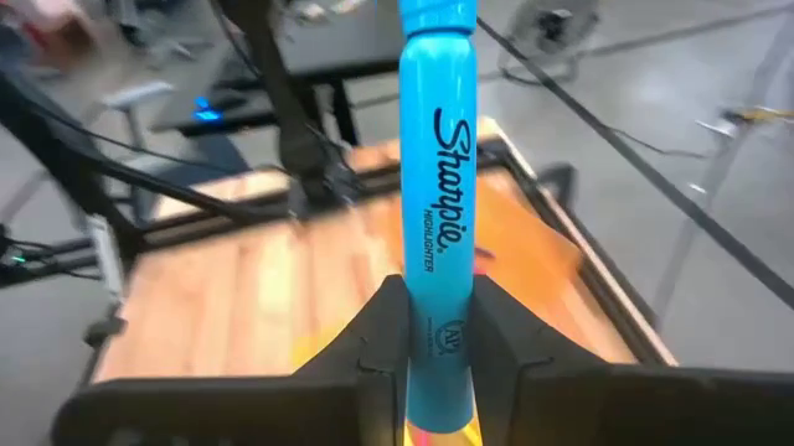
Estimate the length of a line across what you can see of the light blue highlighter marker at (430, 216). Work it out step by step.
Physical size ≈ 1.6 cm
Endpoints: (403, 216), (473, 216)
Size in the image = 473 − 403 = 70 px
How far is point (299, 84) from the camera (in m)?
0.953
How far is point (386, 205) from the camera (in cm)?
76.3
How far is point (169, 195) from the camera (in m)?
0.685
